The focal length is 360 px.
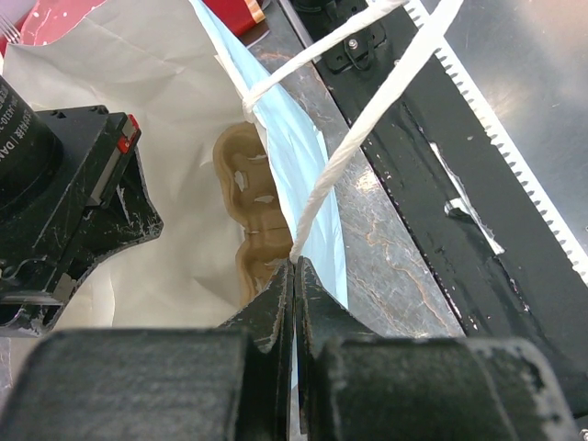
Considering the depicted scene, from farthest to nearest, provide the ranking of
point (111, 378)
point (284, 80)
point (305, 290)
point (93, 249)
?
point (284, 80) > point (93, 249) > point (305, 290) > point (111, 378)

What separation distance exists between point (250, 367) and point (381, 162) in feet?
1.22

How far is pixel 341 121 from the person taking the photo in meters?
0.41

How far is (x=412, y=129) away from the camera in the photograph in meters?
0.38

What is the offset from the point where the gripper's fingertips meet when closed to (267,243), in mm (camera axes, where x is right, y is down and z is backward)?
(-29, 2, -207)

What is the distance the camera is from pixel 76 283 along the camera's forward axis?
0.15m

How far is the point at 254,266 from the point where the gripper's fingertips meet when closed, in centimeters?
21.0

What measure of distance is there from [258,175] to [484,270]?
25.1 centimetres

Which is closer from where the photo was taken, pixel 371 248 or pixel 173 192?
pixel 173 192

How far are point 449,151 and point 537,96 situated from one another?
9.7cm

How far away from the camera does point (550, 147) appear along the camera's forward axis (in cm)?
34.7

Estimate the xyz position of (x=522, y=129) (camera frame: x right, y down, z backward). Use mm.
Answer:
(221, -92, -354)

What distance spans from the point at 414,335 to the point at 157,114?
1.059 ft

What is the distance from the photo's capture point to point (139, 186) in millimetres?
206

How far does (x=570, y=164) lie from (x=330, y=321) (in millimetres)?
369

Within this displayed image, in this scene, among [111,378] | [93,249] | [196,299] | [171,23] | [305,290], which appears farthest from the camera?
[196,299]

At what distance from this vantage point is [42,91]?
0.731ft

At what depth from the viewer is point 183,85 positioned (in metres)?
0.28

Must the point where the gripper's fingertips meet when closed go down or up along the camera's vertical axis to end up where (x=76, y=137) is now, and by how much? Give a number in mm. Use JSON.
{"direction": "up", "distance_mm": 53}

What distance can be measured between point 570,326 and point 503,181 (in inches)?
5.86

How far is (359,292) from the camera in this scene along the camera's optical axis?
0.39 m

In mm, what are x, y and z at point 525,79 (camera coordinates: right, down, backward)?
(225, -142, -356)

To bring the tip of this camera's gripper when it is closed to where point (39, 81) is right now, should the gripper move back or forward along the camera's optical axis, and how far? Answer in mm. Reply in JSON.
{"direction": "forward", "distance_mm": 71}

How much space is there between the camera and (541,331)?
1.113ft

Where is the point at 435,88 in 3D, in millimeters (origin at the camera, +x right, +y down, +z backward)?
(144, -140, -377)

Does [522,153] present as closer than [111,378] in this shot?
No

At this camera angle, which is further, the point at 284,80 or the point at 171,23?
the point at 284,80
